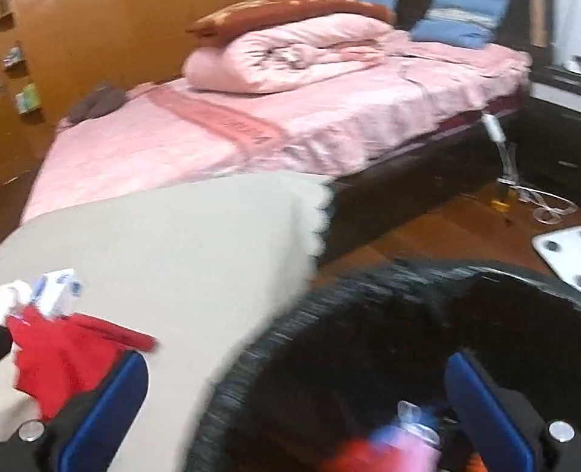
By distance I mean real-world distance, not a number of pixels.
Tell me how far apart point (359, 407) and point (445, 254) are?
866mm

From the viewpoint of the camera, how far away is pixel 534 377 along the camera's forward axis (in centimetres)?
24.9

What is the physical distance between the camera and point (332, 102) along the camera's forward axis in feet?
3.286

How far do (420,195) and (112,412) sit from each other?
3.995 ft

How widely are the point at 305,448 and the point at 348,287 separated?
130mm

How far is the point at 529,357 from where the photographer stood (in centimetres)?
25.2

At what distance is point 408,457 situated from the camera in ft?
0.883

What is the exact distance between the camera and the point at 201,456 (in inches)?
6.94

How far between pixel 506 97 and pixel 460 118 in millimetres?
310

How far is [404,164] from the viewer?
1092mm

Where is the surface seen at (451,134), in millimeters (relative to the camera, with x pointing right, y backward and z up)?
(548, -1153, 350)

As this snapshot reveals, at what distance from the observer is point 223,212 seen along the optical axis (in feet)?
1.515

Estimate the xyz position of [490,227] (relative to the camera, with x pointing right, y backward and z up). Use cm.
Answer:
(66.3, -110.7, 3.3)

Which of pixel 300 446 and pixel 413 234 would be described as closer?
pixel 300 446

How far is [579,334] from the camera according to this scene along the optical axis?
21.5cm

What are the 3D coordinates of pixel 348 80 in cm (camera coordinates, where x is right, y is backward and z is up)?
(19.2, -115.8, 52.2)

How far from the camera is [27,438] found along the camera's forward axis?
5.8 centimetres

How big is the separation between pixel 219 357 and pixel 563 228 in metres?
1.244

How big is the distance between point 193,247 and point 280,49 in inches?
38.15

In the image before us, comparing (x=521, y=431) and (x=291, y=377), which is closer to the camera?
(x=521, y=431)

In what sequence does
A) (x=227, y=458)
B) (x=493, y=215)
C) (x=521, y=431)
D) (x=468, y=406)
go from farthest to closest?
(x=493, y=215) > (x=227, y=458) > (x=468, y=406) > (x=521, y=431)

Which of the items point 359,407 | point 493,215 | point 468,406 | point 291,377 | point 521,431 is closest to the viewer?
point 521,431
